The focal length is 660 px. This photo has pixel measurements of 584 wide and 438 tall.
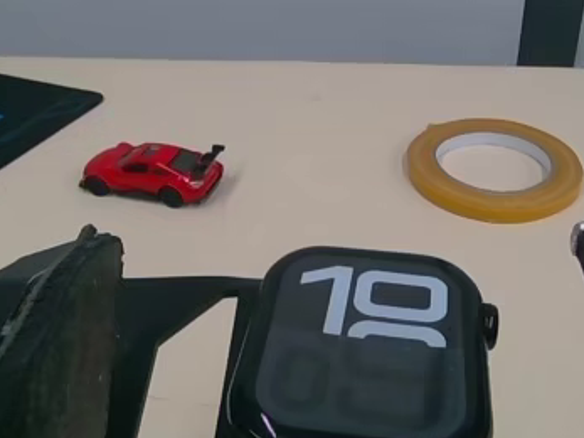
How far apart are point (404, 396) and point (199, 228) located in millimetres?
348

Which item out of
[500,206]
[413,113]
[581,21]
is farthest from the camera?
[581,21]

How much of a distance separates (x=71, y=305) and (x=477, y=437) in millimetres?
57

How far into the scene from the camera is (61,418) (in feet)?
0.241

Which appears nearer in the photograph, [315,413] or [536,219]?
[315,413]

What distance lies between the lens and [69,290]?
7.7 cm

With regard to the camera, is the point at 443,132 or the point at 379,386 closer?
the point at 379,386

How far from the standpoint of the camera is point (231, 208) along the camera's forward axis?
1.484ft

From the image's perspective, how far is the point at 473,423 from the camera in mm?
95

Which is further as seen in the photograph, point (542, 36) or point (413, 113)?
point (542, 36)

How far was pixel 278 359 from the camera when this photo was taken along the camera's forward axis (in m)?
0.102

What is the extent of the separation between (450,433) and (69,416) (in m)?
0.050

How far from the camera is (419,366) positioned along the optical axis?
0.100m

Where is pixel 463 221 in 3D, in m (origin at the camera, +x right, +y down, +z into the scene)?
(0.108, 0.001, 0.428)

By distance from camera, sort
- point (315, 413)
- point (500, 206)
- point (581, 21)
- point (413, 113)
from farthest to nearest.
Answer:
1. point (581, 21)
2. point (413, 113)
3. point (500, 206)
4. point (315, 413)

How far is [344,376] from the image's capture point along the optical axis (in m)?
0.099

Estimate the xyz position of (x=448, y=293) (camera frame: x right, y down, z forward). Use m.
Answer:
(0.026, 0.012, 0.112)

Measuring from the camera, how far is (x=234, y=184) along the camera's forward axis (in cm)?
47.4

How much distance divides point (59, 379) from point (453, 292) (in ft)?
0.214

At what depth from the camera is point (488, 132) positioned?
49.3 cm

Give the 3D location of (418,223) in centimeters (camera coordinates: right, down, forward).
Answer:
(8.0, 0.3, 43.0)

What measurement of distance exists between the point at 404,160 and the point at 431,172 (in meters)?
0.040
